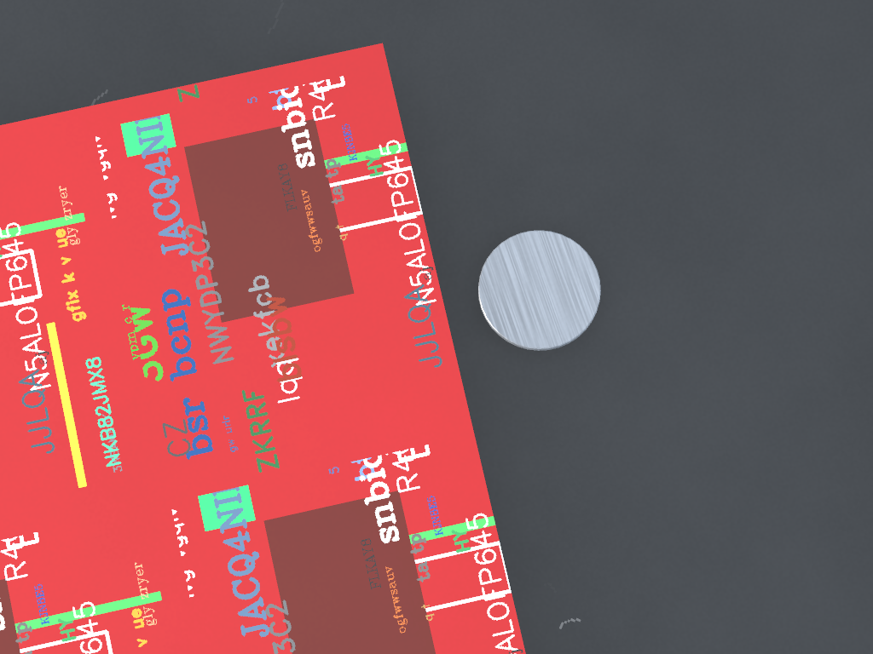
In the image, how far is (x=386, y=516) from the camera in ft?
1.60

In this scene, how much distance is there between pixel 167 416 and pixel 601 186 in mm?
105

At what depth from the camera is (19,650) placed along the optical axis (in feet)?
1.58

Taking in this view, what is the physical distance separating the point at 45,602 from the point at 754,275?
0.16 m

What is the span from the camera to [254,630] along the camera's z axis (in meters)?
0.48

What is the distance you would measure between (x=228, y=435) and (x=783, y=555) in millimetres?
116

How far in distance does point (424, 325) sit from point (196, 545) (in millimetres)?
64

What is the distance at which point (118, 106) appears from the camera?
506 mm

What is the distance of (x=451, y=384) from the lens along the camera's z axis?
49.3 cm

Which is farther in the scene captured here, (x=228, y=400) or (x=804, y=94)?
(x=804, y=94)

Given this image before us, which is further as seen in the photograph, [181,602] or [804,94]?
[804,94]

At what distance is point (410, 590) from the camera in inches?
19.04

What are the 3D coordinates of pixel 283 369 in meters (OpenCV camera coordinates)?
(-0.031, 0.009, 0.494)

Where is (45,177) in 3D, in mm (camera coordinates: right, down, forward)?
(-80, -31, 503)

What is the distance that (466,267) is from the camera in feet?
1.70

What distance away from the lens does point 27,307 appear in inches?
19.54

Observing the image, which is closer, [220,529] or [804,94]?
[220,529]

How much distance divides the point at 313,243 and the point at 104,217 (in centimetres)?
4.3

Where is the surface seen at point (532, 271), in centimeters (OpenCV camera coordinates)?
(2.0, -1.2, 51.5)

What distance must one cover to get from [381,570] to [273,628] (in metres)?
0.02

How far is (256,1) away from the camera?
530 mm
